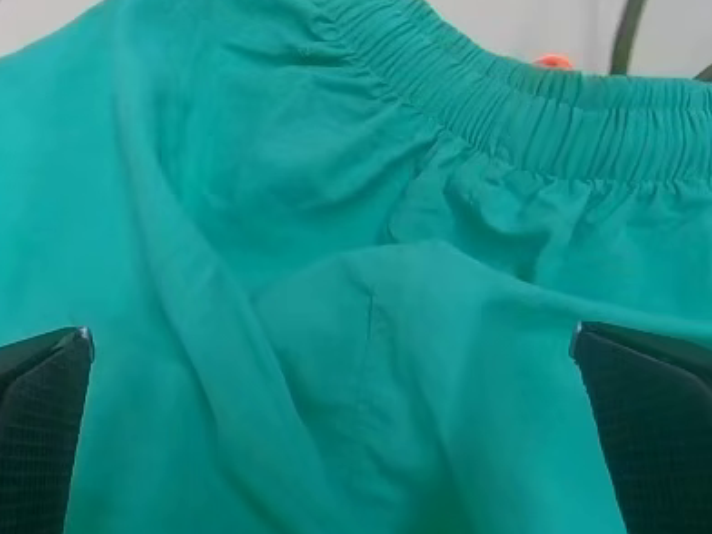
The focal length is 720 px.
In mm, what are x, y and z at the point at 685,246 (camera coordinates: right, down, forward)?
(77, -5, 176)

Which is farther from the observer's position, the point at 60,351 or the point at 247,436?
the point at 247,436

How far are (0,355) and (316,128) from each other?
0.411ft

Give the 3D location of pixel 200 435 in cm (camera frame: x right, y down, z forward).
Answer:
(-3.3, 3.5, 14.8)

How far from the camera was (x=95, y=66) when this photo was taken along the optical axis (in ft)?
0.63

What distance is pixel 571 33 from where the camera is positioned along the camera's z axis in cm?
26.4

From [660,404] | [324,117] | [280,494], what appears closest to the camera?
[660,404]

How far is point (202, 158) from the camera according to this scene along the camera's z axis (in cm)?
18.8

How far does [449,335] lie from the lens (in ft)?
0.48

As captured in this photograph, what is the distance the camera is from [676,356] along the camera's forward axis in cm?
8.5

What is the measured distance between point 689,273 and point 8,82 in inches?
7.30

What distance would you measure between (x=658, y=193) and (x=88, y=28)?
160mm

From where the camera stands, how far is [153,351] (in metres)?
0.15

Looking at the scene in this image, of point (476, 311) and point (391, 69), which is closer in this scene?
point (476, 311)

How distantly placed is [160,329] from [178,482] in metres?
0.03

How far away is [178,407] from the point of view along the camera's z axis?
5.90 inches

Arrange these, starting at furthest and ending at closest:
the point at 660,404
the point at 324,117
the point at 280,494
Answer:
1. the point at 324,117
2. the point at 280,494
3. the point at 660,404

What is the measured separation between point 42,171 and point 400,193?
0.09 m

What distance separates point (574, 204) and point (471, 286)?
48 mm

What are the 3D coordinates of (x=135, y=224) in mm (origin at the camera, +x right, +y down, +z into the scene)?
(-53, -10, 168)

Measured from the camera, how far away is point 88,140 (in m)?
0.18

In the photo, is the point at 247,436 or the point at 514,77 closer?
the point at 247,436

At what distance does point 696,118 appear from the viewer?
191mm
